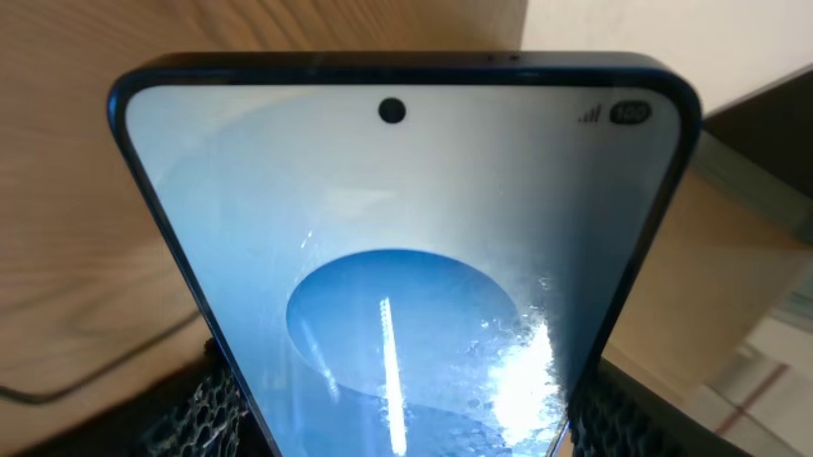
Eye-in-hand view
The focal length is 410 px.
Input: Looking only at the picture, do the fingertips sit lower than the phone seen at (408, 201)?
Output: Yes.
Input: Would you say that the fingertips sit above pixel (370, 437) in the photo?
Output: Yes.
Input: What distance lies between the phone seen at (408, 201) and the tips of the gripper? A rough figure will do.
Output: Looks like 0.05 m.
